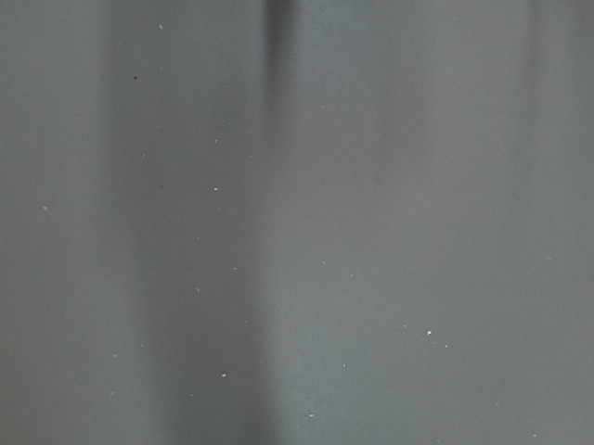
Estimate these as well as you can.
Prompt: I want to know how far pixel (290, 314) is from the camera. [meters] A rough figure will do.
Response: about 0.34 m

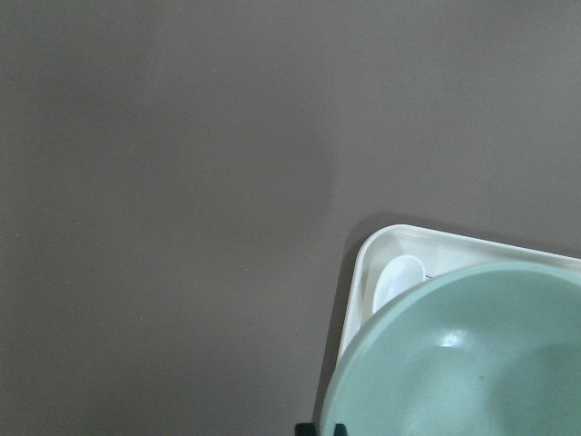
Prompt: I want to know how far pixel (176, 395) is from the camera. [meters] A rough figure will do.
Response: about 0.30 m

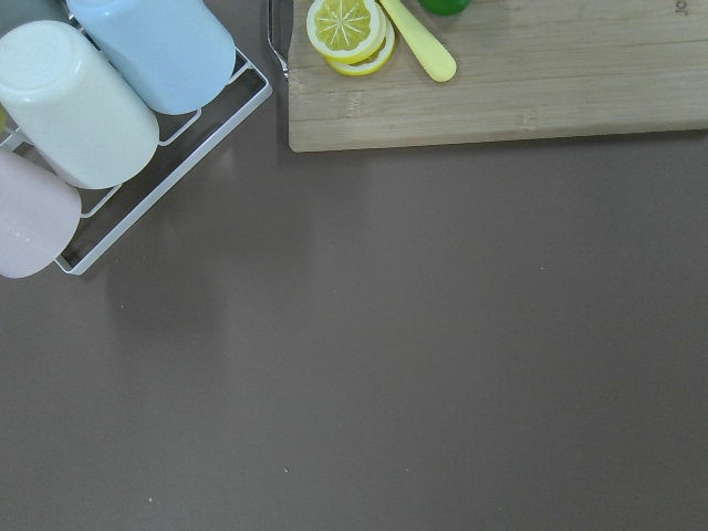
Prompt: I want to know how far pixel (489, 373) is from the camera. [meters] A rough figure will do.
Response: about 0.39 m

